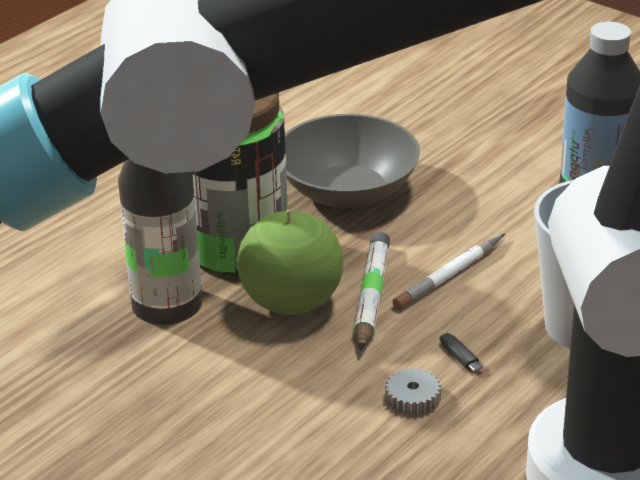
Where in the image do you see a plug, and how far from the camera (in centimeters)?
(460, 352), 115.2 centimeters

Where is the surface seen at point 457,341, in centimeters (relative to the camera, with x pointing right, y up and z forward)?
(9.7, -7.2, 116.2)

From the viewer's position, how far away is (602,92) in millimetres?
1253

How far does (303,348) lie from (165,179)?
157 millimetres

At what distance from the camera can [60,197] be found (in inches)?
33.81

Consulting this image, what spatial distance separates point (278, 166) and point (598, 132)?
0.255m

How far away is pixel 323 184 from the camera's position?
133.8cm

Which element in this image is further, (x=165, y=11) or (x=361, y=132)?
(x=361, y=132)

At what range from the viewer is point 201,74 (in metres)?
0.820

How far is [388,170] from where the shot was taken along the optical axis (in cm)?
134.5

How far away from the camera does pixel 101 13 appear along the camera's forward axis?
63.10 inches

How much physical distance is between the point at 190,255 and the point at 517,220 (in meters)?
0.278

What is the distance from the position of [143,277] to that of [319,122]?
254mm

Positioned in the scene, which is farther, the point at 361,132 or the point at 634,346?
the point at 361,132

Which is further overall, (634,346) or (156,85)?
(634,346)

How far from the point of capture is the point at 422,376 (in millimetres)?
1127

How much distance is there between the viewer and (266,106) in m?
1.180

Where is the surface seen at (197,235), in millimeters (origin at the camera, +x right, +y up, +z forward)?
(-88, 3, 1187)
